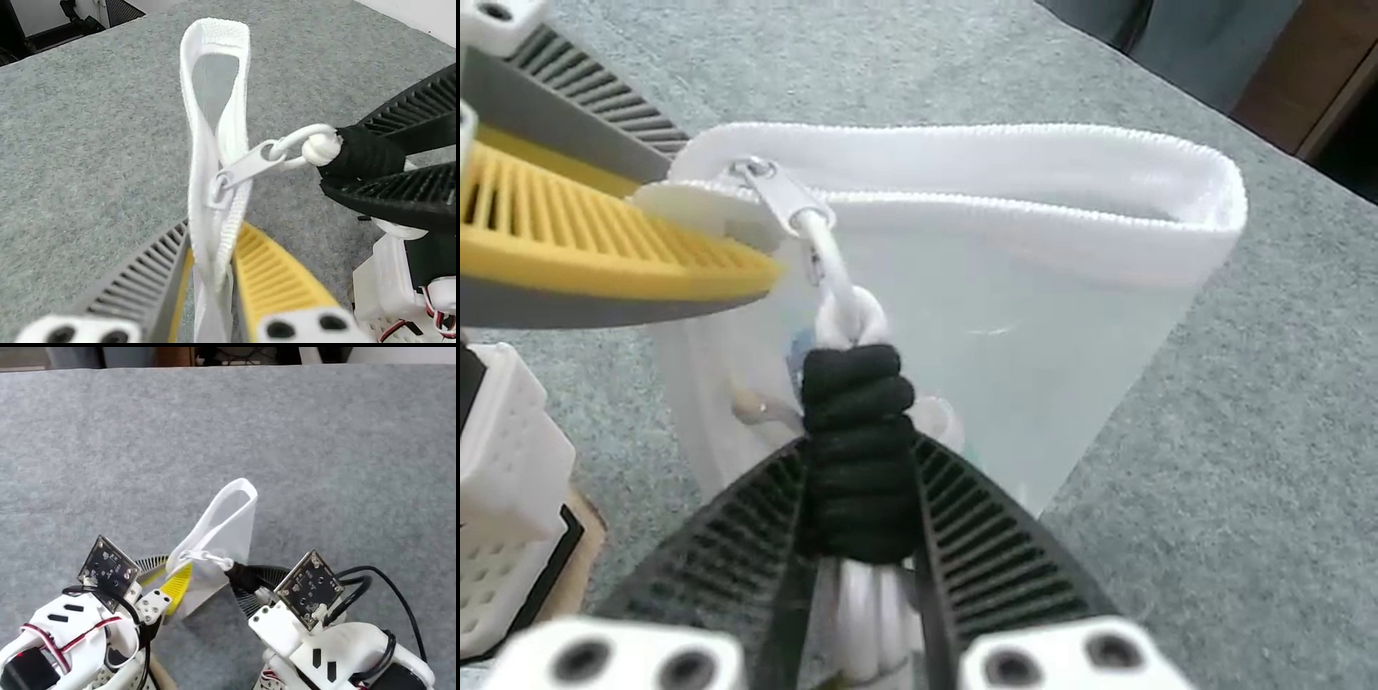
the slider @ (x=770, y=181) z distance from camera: 13cm.
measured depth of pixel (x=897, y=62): 49cm.
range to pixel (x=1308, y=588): 30cm.
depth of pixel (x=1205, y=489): 32cm.
